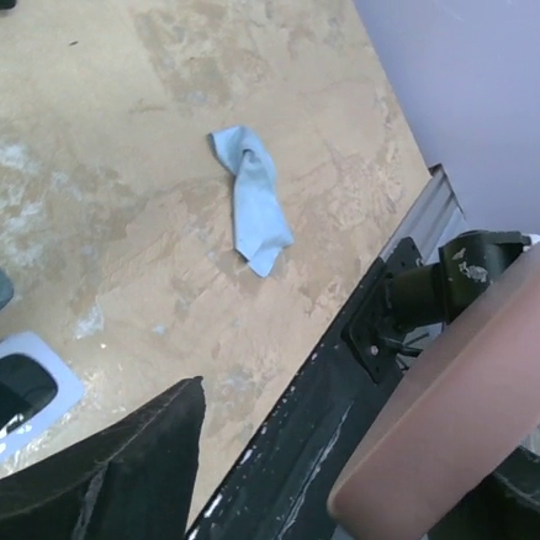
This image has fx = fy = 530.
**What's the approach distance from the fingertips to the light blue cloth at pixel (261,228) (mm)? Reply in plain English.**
The light blue cloth at pixel (261,228) lies ahead of the gripper tips, along the gripper axis, by 257 millimetres.

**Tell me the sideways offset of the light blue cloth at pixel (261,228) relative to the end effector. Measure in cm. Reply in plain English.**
I need to move sideways to line up with the light blue cloth at pixel (261,228), and the move is 5.1 centimetres left.

